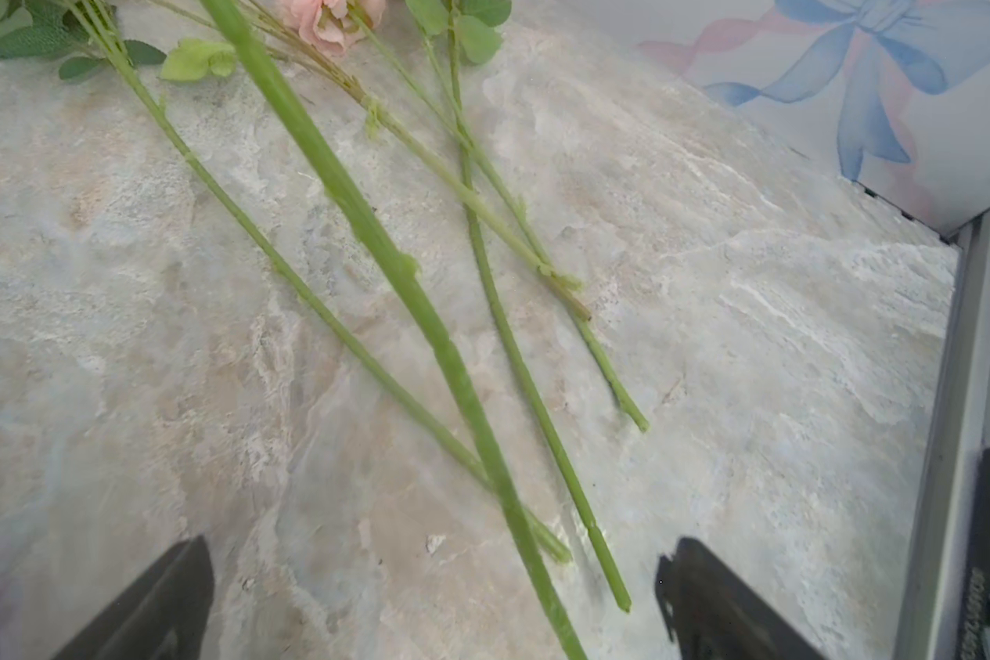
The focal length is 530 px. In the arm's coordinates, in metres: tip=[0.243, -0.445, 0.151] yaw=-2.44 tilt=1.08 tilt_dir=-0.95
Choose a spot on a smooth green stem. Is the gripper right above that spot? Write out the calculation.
Smooth green stem: pixel (451, 369)
Where the gripper would land: (381, 619)
Error right in the picture ≈ 0.029 m
Error up in the picture ≈ 0.097 m
Picture right, in the arm's axes = (cos(yaw), sin(yaw)) = (cos(-2.44), sin(-2.44)) = (-0.764, -0.645)
Picture up, in the arm's axes = (-sin(yaw), cos(yaw)) = (0.645, -0.764)
Move = error right × picture right + error up × picture up = 0.029 × (-0.764, -0.645) + 0.097 × (0.645, -0.764) = (0.040, -0.093) m
New position = tip + move = (0.243, -0.445) + (0.040, -0.093) = (0.283, -0.538) m
Length of the move = √(0.040² + (-0.093)²) = 0.101 m
Lined up (within 0.02 m)? 0.101 ≥ 0.02, so no
